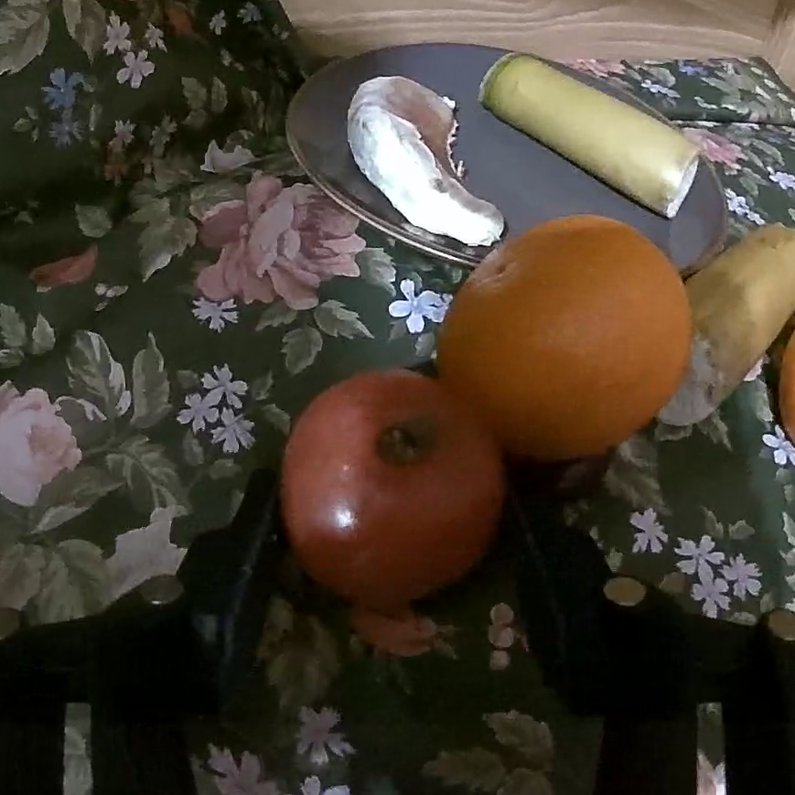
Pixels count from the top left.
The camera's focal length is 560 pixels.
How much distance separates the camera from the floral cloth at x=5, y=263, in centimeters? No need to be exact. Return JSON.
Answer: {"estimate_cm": 16}
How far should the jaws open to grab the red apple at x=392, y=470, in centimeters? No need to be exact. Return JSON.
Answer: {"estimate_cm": 4}
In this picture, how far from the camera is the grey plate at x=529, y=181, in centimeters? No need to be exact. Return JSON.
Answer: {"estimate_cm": 22}
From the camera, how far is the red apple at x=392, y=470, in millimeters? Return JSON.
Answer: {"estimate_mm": 96}
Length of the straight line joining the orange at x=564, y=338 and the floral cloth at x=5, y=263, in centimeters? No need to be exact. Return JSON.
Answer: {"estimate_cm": 18}
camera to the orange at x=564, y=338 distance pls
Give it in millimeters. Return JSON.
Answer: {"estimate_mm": 108}
